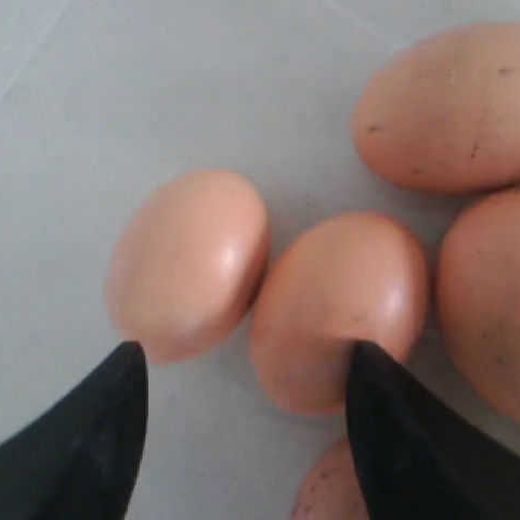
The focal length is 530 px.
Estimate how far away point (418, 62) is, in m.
0.122
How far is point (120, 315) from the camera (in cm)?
14.2
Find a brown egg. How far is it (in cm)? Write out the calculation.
Location: (482, 105)
Edges: (472, 25), (482, 190)
Apparent span = sqrt((482 - 472)^2 + (190 - 25)^2) = 165 px
Actual span ≈ 3.7 cm
Distance = focal length * actual span / apparent span = 530 * 3.7 / 165 = 11.9 cm
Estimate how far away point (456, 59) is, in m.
0.119
